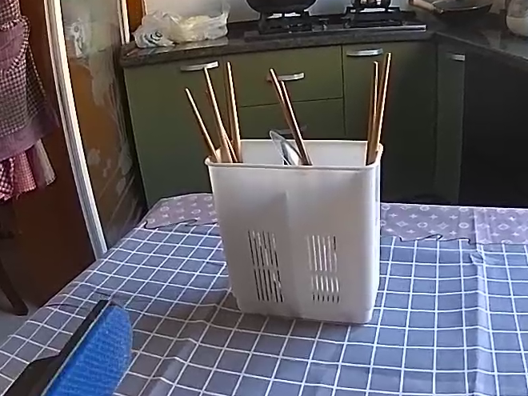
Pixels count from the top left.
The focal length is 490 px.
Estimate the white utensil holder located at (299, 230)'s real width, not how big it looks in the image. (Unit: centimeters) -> 14.0 centimeters
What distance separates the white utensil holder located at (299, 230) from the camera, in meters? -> 0.410 meters
